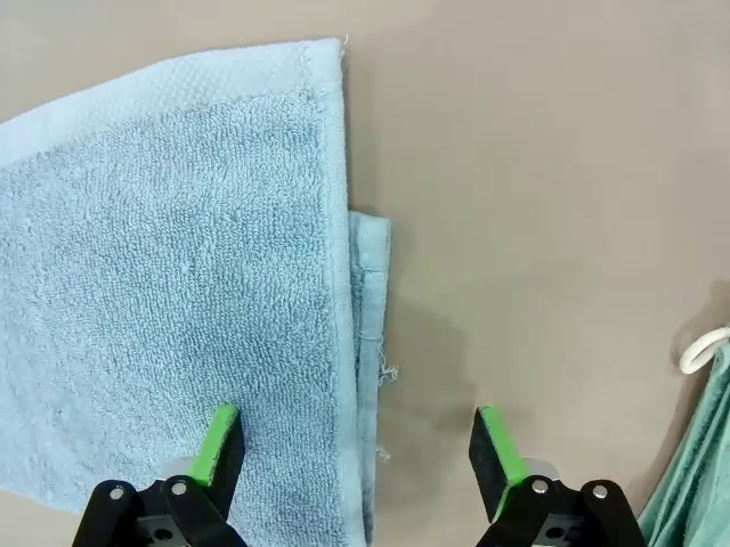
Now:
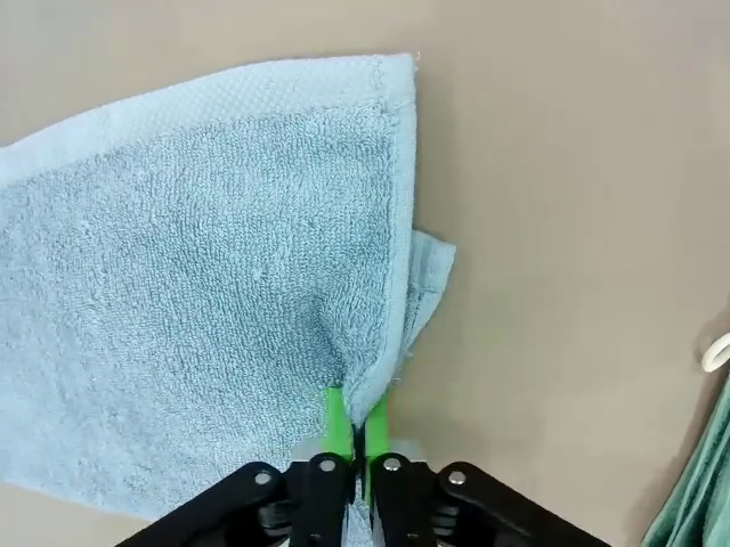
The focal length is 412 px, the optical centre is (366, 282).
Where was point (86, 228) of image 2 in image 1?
[28, 226]
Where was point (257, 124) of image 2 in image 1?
[183, 117]
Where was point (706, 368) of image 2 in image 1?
[685, 370]
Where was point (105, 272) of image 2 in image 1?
[45, 270]
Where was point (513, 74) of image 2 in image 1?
[462, 52]
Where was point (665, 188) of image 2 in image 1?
[638, 174]
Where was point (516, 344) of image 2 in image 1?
[471, 345]
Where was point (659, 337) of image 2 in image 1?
[633, 336]
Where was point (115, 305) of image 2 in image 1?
[55, 303]
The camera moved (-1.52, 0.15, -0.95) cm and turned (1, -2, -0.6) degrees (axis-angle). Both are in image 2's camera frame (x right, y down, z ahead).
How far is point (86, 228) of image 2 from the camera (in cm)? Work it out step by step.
Match in image 1: (28, 226)
Lens distortion: too large to triangulate
Depth ≈ 13.4 cm
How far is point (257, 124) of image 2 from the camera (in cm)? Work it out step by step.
Match in image 1: (183, 117)
Lens distortion: too large to triangulate
Depth ≈ 12.5 cm
